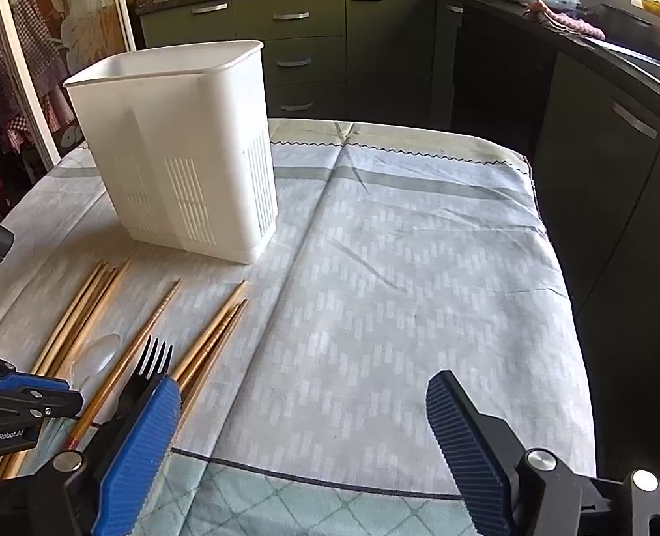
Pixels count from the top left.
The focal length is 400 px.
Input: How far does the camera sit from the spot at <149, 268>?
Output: Around 30.7cm.
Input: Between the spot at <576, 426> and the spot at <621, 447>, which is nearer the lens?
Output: The spot at <576, 426>, I think.
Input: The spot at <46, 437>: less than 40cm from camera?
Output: yes
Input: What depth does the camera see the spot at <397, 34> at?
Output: 152.2cm from the camera.
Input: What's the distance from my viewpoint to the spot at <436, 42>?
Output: Maybe 152.3cm.
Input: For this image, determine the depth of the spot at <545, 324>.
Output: Around 26.1cm.
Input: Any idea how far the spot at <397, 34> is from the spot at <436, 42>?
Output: The distance is about 17.2cm.
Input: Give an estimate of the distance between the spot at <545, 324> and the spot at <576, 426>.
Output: It's about 8.0cm.
